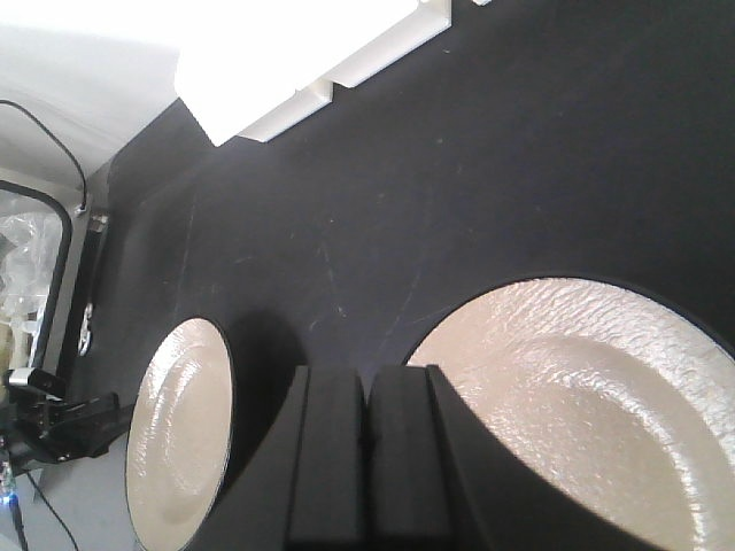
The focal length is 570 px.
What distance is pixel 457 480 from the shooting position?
0.077 meters

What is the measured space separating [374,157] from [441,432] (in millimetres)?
434

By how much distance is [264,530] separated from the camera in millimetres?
69

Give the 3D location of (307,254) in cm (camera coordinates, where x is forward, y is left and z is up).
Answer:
(55.0, 5.8, 0.4)

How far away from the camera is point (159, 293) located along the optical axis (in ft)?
2.637

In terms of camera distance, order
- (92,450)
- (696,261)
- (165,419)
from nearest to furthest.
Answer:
(696,261) → (165,419) → (92,450)

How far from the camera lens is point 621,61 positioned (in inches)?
13.72

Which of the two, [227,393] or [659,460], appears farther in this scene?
[227,393]

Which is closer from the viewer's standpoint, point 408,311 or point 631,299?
point 631,299

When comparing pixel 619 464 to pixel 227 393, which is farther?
pixel 227 393

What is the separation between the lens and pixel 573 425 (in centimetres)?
28.1

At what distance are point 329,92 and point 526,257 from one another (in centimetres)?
32.1

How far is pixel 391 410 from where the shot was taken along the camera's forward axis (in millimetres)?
101

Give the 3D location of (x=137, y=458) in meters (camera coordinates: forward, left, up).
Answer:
(0.603, 0.242, -0.210)

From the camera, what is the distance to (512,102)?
404mm

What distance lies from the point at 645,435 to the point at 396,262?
0.764ft

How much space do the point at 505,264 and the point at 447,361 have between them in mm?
82

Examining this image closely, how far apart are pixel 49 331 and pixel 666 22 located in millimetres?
974

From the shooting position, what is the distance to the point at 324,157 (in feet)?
1.880

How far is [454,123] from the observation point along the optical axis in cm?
44.3

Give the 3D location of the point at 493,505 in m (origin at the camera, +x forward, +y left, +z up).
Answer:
(0.069, -0.015, -0.030)

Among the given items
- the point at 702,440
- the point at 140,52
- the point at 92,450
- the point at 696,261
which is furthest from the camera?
the point at 140,52

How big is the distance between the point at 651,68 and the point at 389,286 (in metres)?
0.229
